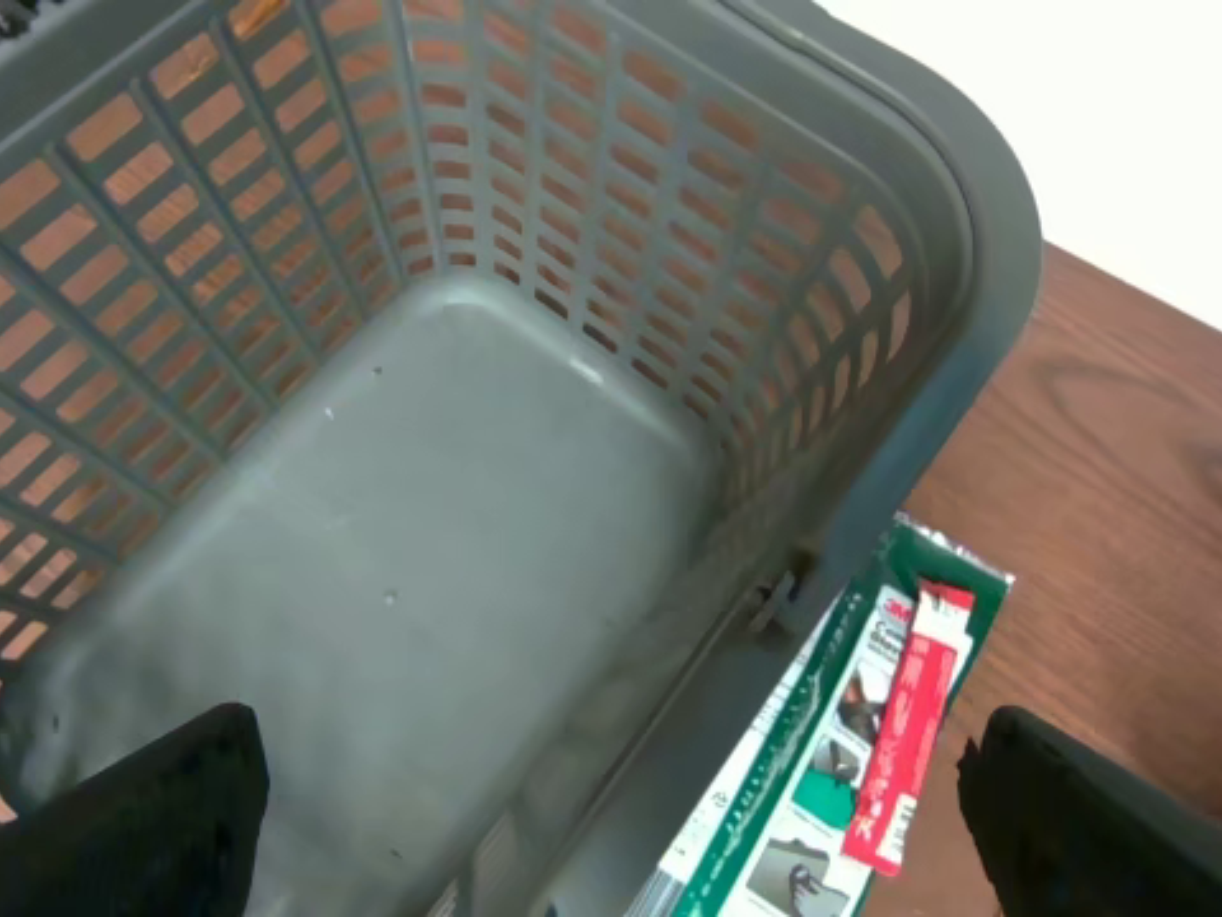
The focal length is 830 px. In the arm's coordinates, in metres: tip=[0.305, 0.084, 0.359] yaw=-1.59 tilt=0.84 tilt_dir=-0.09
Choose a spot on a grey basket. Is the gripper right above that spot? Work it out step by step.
Grey basket: pixel (416, 319)
Spot straight below the gripper: (551, 779)
Gap right in the image ≈ -0.090 m
Gap up in the image ≈ 0.255 m
Image right, in the arm's axes = (cos(yaw), sin(yaw)) = (cos(-1.59), sin(-1.59)) = (-0.019, -1.000)
Image up, in the arm's axes = (-sin(yaw), cos(yaw)) = (1.000, -0.019)
Move = gap right · image right + gap up · image up = -0.090 · (-0.019, -1.000) + 0.255 · (1.000, -0.019) = (0.257, 0.085) m
Target = tip + move = (0.305, 0.084) + (0.257, 0.085) = (0.562, 0.169) m
Length of the move = √(0.257² + 0.085²) = 0.271 m
Lined up (within 0.02 m)? 0.271 ≥ 0.02, so no
